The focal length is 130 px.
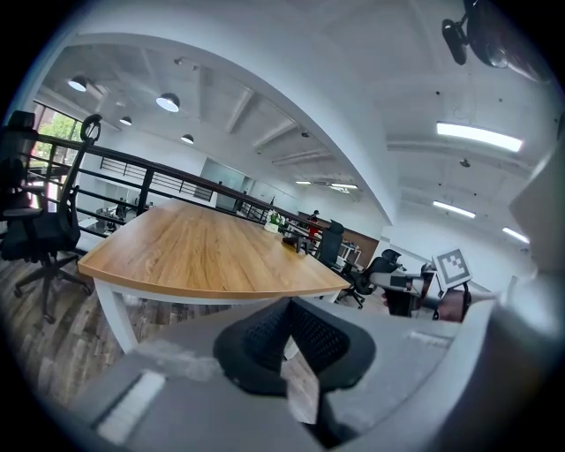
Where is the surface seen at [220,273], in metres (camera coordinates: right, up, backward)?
(-0.180, -0.128, -0.348)

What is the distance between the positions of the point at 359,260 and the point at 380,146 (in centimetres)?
398.0

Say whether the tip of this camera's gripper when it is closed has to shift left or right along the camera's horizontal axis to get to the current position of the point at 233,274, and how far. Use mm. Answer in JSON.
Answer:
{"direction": "left", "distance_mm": 156}

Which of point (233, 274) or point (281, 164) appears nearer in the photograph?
point (233, 274)

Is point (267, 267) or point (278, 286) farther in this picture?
point (267, 267)

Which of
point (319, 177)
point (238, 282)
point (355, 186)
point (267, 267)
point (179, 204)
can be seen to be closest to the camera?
point (238, 282)

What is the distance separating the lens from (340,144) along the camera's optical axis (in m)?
1.66

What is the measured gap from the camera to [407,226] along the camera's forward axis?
144.08 inches

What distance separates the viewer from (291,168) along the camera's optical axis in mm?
5919

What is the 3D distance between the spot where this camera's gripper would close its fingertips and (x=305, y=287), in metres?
0.40

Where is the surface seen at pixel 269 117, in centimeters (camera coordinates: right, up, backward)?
(-43.3, 337.8, -339.6)

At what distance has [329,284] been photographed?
574 mm

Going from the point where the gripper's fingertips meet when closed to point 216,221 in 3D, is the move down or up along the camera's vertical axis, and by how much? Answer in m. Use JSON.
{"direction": "up", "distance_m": 0.099}

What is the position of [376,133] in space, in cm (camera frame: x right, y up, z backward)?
(190.3, 194.3, -208.0)

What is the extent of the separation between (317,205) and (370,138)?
402.4 centimetres

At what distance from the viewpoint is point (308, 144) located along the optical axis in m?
3.91

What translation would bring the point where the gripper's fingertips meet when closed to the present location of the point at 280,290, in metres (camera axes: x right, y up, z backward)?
(-0.019, -0.139, -0.282)

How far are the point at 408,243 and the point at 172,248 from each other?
18.310 ft

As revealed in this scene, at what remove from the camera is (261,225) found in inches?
51.81

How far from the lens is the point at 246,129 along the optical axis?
4.38 m

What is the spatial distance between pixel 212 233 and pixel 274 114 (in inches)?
165.02

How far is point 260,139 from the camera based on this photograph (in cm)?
484.8

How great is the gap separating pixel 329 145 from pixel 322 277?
1846mm

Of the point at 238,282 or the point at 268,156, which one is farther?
the point at 268,156

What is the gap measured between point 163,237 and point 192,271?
0.668 feet

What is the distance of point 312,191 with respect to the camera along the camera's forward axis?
20.449 feet

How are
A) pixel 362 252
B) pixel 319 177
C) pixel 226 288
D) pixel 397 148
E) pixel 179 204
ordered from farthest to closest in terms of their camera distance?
pixel 319 177, pixel 362 252, pixel 397 148, pixel 179 204, pixel 226 288
